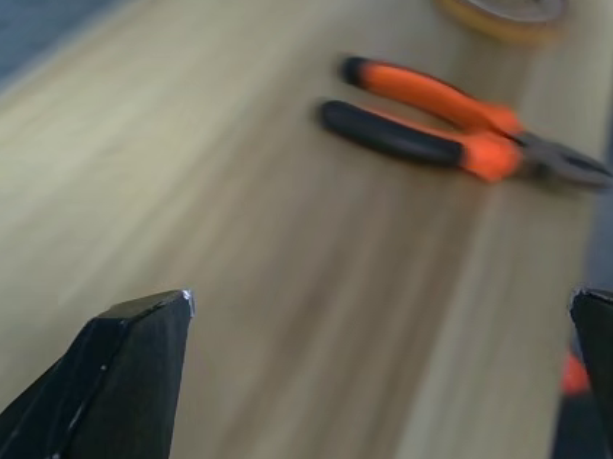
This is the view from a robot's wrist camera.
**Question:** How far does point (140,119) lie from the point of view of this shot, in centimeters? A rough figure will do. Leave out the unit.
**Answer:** 28

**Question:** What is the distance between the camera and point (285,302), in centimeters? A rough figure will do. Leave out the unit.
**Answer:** 23

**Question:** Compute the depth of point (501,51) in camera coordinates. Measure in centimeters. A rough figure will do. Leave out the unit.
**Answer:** 37

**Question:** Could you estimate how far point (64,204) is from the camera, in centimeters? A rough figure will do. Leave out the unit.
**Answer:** 25

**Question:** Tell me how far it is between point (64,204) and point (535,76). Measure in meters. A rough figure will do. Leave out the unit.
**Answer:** 0.28

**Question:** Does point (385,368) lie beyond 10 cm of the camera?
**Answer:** Yes.

